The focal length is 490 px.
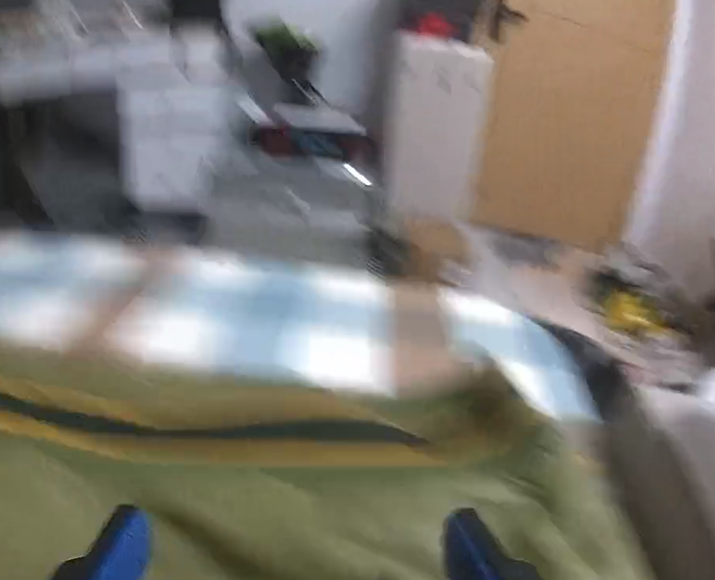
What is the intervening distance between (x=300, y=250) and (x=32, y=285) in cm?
99.8

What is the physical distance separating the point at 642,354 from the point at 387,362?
1.176 metres

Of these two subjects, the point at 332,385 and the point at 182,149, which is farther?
the point at 182,149

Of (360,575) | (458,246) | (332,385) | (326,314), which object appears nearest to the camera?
(360,575)

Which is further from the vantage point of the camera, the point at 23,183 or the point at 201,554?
the point at 23,183

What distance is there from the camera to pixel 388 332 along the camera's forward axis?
41.2cm

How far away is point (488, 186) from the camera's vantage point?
1.972m

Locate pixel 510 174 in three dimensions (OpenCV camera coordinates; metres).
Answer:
(0.643, -0.497, 1.941)

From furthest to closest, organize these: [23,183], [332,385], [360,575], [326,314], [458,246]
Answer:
[23,183], [458,246], [326,314], [332,385], [360,575]

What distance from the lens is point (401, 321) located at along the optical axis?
43.0 cm

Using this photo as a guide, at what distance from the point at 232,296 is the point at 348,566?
31.8cm

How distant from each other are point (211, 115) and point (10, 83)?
802 millimetres

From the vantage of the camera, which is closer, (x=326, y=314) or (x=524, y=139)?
(x=326, y=314)

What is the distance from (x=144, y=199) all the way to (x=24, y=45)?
30.73 inches

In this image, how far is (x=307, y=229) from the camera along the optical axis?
1364 millimetres

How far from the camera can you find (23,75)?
1311mm

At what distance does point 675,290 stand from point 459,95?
107.8cm

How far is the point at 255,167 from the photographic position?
1.302m

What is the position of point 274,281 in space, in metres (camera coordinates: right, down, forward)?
(-0.080, -0.009, 0.471)

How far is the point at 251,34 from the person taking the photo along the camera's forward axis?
156.0cm

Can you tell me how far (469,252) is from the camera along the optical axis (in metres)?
1.324

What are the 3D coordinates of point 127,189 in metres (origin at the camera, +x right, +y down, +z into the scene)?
(-0.801, -0.387, 1.585)

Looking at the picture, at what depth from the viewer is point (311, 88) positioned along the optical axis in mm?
1679
